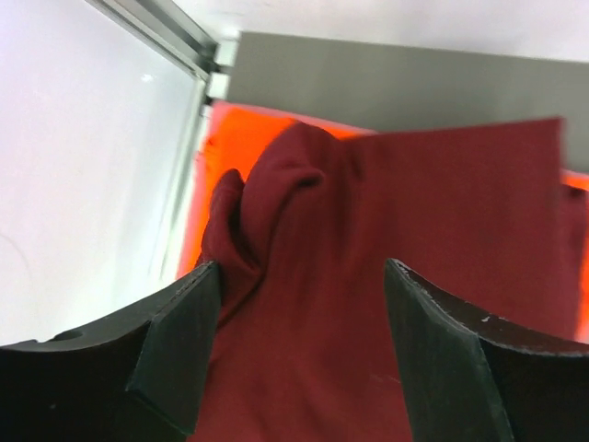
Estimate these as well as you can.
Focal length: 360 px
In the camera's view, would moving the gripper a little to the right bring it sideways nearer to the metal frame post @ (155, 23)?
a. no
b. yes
a.
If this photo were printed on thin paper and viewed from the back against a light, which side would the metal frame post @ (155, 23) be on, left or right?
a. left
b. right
b.
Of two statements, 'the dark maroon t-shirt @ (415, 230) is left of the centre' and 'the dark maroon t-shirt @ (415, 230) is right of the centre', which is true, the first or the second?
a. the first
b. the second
b.
